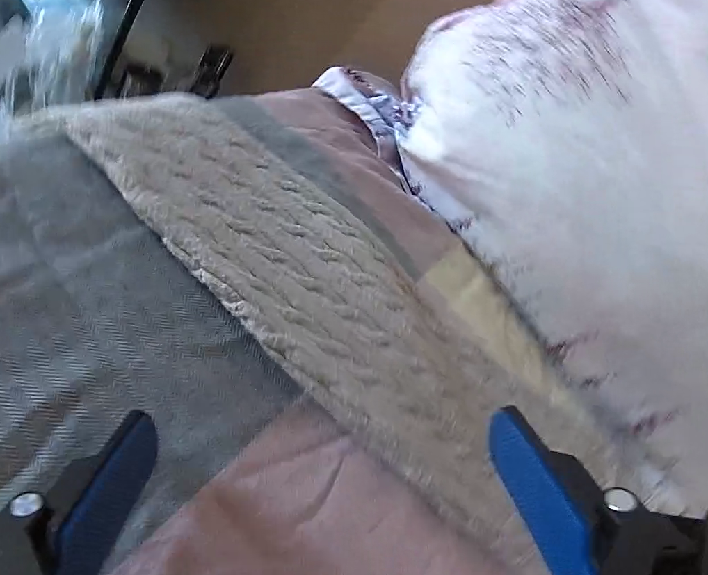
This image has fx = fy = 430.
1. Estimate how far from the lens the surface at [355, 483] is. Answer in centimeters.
Looks like 14.7 centimeters.
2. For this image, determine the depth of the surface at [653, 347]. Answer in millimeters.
Estimated at 248 millimeters.
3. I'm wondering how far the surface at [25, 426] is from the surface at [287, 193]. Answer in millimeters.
Around 154 millimeters.
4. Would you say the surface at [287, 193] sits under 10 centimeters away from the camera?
No.
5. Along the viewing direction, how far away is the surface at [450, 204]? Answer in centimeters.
It's about 28.8 centimeters away.
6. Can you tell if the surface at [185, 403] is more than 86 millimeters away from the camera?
Yes.
